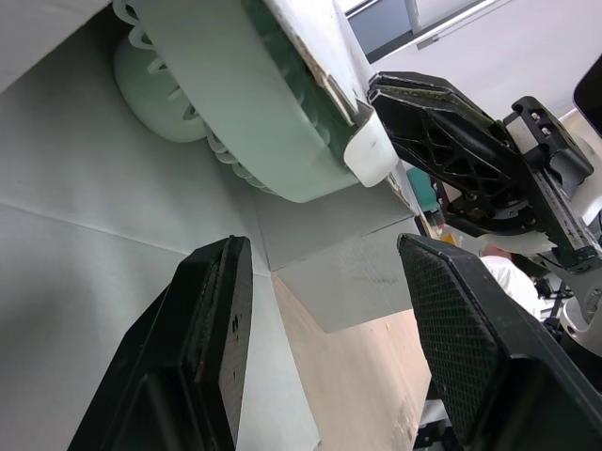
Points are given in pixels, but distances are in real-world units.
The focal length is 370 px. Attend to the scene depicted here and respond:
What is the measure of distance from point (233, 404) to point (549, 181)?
5.38 inches

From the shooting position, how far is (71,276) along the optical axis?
0.302 feet

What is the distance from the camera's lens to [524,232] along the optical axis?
154 mm

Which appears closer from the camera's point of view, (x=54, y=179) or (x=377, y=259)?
(x=54, y=179)

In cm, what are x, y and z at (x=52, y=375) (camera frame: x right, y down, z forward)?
(-5.4, 3.2, 7.9)

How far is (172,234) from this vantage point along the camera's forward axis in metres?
0.128

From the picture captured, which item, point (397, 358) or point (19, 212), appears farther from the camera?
point (397, 358)

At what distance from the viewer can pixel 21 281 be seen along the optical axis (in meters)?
0.081

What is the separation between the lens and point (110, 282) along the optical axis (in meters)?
0.101

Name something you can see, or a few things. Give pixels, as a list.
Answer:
- pale-green fan (245,113)

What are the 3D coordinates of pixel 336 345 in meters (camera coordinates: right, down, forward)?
(0.023, 0.080, 0.256)

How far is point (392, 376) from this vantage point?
34.7 centimetres

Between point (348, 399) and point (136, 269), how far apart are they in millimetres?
179

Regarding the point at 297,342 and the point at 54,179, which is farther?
the point at 297,342

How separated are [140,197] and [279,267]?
9.6cm

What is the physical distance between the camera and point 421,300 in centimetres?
8.7

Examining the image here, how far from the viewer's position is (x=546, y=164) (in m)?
0.142

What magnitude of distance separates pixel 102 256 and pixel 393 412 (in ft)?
0.954
